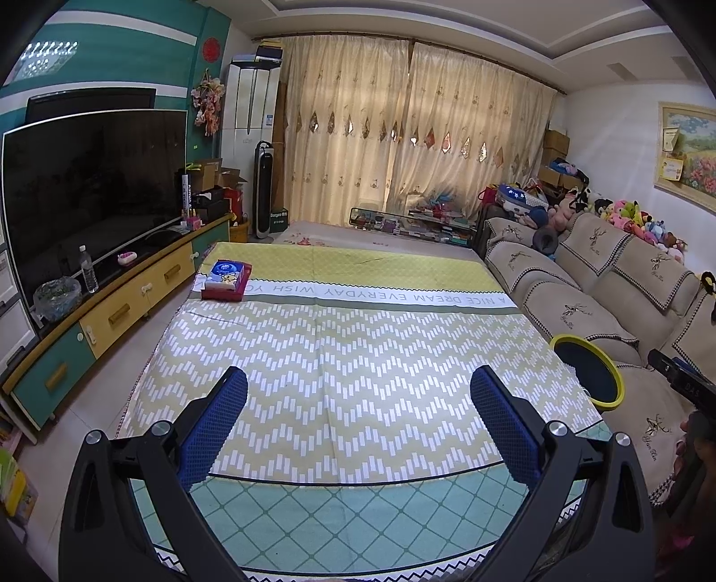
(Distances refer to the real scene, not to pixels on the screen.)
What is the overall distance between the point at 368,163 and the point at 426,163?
0.63 meters

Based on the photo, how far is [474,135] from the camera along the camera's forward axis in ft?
7.67

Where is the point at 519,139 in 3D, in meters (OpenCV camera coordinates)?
(1.786, -1.699, 2.220)

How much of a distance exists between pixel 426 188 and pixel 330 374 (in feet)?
9.51

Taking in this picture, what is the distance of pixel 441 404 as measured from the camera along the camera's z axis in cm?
27.8

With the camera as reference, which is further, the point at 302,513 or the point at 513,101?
the point at 513,101

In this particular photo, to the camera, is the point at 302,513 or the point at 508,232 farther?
the point at 508,232

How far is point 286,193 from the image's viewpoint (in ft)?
9.31

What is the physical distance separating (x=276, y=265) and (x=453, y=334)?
33.5cm

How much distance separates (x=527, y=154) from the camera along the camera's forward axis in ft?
7.49

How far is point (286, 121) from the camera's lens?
2451mm

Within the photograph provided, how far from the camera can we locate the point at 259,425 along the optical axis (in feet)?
0.75

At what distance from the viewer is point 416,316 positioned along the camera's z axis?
42.4 cm

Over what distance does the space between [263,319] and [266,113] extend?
2561 millimetres

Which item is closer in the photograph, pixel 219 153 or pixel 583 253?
pixel 583 253

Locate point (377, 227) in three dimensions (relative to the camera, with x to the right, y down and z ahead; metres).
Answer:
(0.225, -0.671, 2.633)

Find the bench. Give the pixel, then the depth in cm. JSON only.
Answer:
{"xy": [358, 340], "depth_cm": 35.8}

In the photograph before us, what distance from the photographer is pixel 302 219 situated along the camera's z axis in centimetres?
297.4
